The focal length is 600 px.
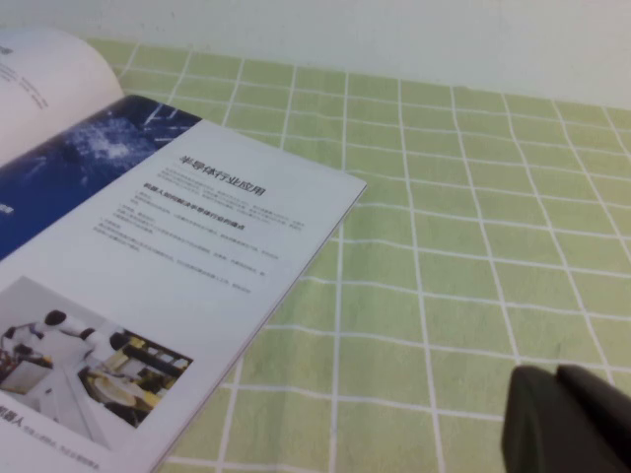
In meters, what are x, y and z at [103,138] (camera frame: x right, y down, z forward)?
(-0.147, -0.078, 0.421)

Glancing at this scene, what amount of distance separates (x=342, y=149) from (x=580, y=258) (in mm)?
184

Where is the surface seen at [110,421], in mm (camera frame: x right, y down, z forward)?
(-87, 74, 259)

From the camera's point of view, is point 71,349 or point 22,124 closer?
point 71,349

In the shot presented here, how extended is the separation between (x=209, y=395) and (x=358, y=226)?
0.518 ft

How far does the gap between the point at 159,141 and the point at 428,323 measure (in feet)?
0.762

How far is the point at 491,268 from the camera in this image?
0.370 metres

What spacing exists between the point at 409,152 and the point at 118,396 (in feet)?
0.956

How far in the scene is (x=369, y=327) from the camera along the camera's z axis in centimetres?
32.0

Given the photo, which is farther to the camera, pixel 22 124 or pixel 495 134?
pixel 495 134

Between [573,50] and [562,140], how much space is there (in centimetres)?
8.8

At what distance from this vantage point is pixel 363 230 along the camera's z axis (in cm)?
38.3

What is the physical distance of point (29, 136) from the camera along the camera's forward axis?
40.2 centimetres

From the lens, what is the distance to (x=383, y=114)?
0.506 m

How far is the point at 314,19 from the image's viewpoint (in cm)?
53.2

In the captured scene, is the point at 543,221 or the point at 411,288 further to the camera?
the point at 543,221

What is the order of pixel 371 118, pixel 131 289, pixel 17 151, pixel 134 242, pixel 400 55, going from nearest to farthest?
pixel 131 289 → pixel 134 242 → pixel 17 151 → pixel 371 118 → pixel 400 55

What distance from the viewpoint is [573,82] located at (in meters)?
0.551

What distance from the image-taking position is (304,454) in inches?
10.22

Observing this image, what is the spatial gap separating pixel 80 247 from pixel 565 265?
0.293m

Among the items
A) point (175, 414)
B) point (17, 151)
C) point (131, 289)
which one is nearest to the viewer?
point (175, 414)

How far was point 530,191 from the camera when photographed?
44.2cm

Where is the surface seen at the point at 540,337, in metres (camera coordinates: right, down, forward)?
(0.125, 0.048, 0.331)
